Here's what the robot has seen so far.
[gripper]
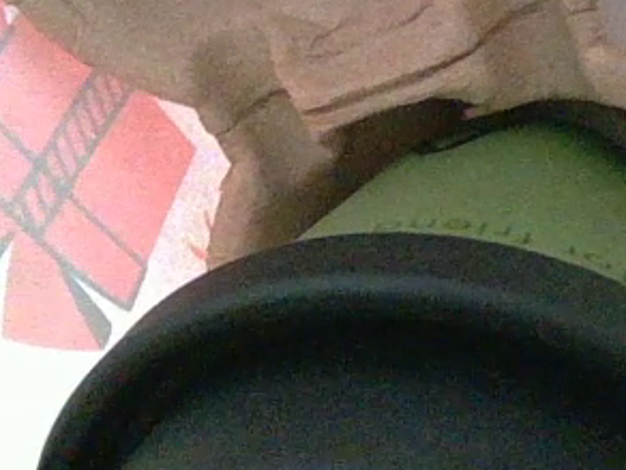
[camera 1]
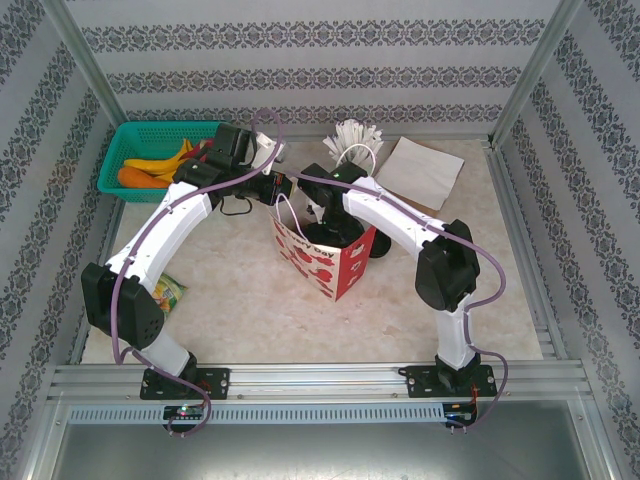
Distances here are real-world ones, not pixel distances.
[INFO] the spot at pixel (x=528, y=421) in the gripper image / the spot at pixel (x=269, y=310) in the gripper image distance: 26 mm
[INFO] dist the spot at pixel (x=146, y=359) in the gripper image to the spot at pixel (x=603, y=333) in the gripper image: 44 mm
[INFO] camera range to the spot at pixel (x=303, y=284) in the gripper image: 78 mm
